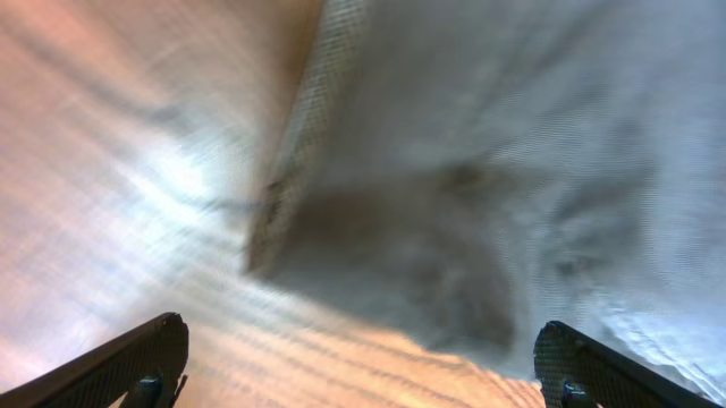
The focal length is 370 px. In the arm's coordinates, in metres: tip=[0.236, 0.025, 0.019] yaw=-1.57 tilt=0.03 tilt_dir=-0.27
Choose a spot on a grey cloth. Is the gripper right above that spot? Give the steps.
Grey cloth: pixel (513, 209)
Spot straight below the gripper: (360, 269)
Error right in the picture: about 0.047 m
Error up in the picture: about 0.022 m
Picture right, in the arm's axes = (cos(yaw), sin(yaw)) = (cos(-1.57), sin(-1.57)) = (0.001, -1.000)
Picture up, in the arm's axes = (-sin(yaw), cos(yaw)) = (1.000, 0.001)
Move = error right * picture right + error up * picture up = 0.047 * (0.001, -1.000) + 0.022 * (1.000, 0.001) = (0.022, -0.047) m
Goal = tip + move = (0.236, 0.025) + (0.022, -0.047) = (0.258, -0.022) m
Distance to move = sqrt(0.022^2 + (-0.047)^2) = 0.052 m
Lined up (within 0.02 m)? 0.052 >= 0.02, so no
